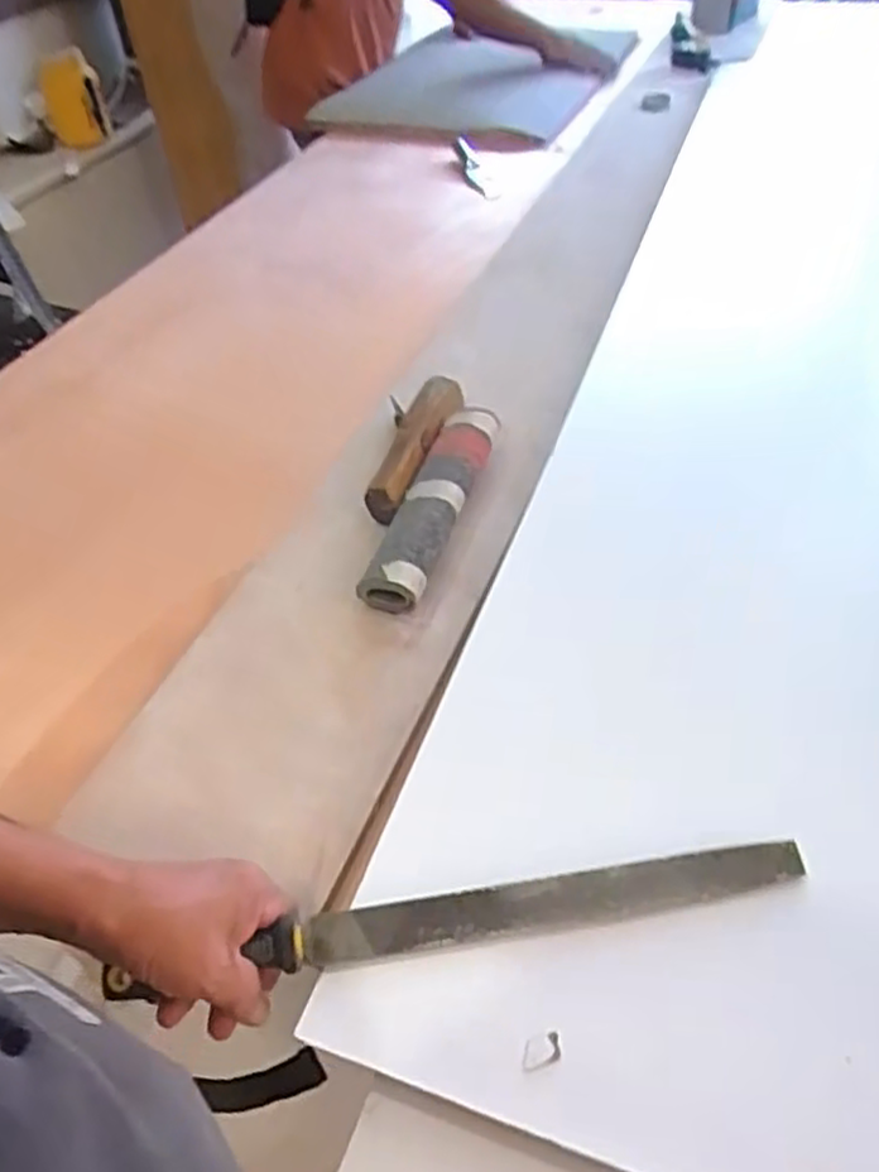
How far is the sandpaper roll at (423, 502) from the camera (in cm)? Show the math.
Endpoints: (483, 409), (379, 611)
Physical size ≈ 21.3 cm
Size in the image = sqrt((483 - 379)^2 + (611 - 409)^2) = 227 px
Focal length ≈ 830 px
Depth = focal length * physical size / size in the image = 830 * 21.3 / 227 = 77.9 cm
